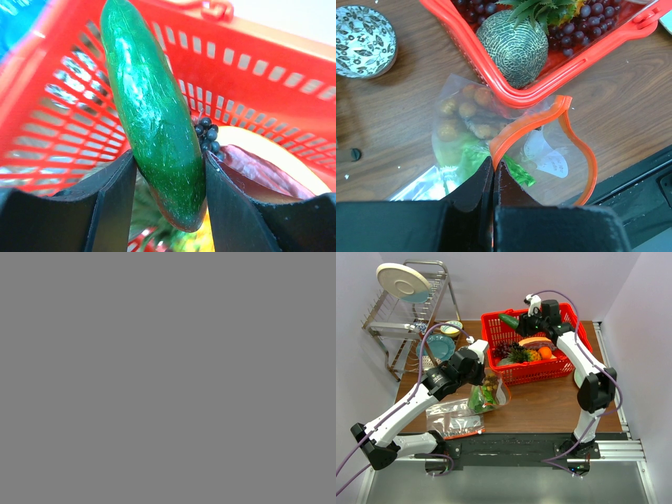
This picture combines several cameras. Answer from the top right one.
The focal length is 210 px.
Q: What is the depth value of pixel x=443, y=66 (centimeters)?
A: The camera is 38.7 centimeters from pixel x=443, y=66.
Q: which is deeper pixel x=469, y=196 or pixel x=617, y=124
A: That's pixel x=617, y=124.
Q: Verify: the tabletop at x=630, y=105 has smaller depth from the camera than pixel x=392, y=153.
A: No
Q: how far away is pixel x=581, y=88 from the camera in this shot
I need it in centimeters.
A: Around 42.3 centimeters.
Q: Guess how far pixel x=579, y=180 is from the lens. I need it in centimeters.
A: It's roughly 41.3 centimeters from the lens.
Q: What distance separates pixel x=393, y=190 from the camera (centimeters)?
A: Estimated at 36.4 centimeters.
